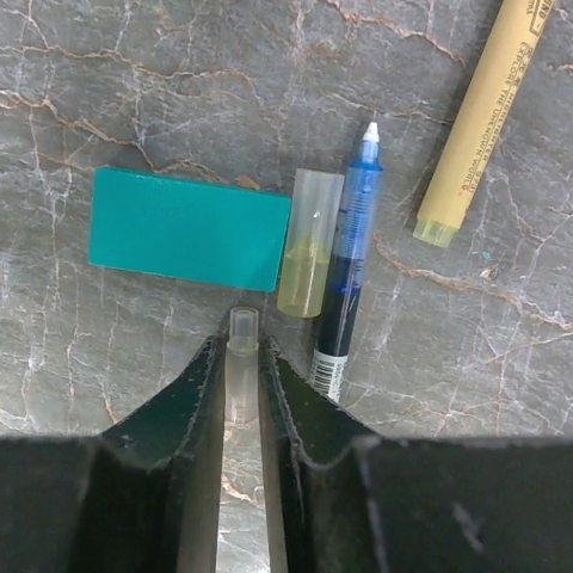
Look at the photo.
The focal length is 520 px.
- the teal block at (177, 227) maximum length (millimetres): 48
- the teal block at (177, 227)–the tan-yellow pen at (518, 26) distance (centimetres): 9.5
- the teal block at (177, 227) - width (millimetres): 25
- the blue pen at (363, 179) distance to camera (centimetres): 13.1
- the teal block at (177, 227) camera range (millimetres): 131
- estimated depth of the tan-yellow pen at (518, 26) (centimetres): 12.1
